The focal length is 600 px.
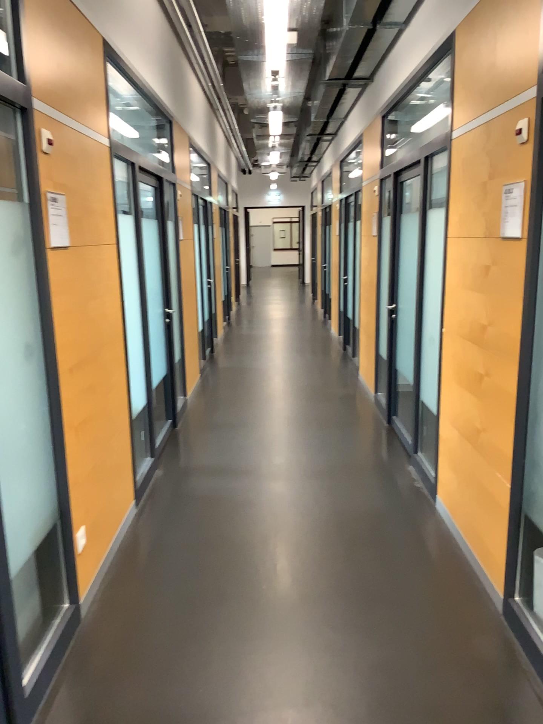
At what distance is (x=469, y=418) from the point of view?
2850 mm

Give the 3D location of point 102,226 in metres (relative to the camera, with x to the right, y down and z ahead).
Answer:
(-0.84, -0.64, 3.00)

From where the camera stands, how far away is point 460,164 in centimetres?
279

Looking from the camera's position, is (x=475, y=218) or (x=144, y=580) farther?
(x=144, y=580)

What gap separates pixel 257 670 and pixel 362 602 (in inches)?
24.0

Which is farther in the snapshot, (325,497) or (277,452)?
(277,452)

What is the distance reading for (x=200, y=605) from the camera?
2.66m

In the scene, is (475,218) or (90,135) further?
(90,135)

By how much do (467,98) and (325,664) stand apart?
2.53 meters

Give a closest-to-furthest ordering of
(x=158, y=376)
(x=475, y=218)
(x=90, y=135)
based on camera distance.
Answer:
(x=475, y=218)
(x=90, y=135)
(x=158, y=376)

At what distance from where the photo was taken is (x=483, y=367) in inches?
105

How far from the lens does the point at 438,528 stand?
3.29 m

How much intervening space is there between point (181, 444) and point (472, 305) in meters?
2.68

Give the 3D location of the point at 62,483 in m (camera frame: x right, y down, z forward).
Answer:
(-0.83, 0.52, 2.40)

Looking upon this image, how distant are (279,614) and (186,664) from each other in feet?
1.55

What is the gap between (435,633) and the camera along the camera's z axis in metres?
2.44

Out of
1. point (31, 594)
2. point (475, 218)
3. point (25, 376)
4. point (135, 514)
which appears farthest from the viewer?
point (135, 514)

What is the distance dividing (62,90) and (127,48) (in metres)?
1.41

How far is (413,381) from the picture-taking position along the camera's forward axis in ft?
15.9

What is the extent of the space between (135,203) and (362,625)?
268 centimetres

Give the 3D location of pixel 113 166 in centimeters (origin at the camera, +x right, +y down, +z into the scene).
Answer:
(-85, -101, 325)

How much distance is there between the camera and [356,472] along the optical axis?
4094 mm

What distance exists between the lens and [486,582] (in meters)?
2.67
